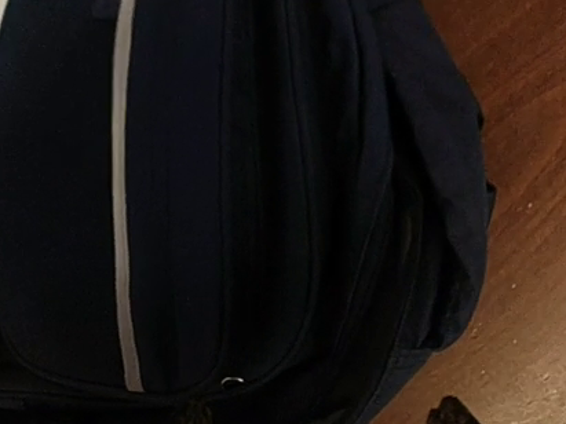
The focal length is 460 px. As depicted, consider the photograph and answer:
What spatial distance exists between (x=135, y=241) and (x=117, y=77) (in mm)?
73

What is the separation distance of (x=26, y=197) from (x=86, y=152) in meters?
0.046

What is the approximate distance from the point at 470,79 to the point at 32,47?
23.4 cm

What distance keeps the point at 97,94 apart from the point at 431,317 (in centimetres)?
17.1

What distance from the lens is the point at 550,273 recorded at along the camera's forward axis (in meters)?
0.203

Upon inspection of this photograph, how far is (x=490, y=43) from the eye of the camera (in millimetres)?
217

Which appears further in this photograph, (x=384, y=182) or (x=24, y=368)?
(x=24, y=368)

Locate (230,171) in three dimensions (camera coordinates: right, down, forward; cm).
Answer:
(-2.0, -1.5, 17.5)

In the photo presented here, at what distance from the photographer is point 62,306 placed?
203mm

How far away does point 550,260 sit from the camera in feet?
0.666

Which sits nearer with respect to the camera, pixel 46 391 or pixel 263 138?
pixel 263 138

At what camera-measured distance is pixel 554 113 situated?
0.205 meters

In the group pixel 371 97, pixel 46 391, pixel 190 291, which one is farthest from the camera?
pixel 46 391

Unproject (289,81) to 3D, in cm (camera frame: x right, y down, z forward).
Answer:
(0.2, -4.8, 16.8)

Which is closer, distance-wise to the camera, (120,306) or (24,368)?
(120,306)

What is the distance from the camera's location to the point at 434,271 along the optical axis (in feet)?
0.520

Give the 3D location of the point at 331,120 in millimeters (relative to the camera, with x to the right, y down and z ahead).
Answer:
(18, -34, 170)

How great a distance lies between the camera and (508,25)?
21.4 cm

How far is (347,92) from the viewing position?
16.7 centimetres

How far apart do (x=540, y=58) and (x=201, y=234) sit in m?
0.191

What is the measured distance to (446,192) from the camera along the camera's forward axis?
0.511 ft

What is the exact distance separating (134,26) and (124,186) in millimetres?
73

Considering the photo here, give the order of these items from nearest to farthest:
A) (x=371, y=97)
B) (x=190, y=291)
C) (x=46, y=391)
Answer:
(x=371, y=97), (x=190, y=291), (x=46, y=391)
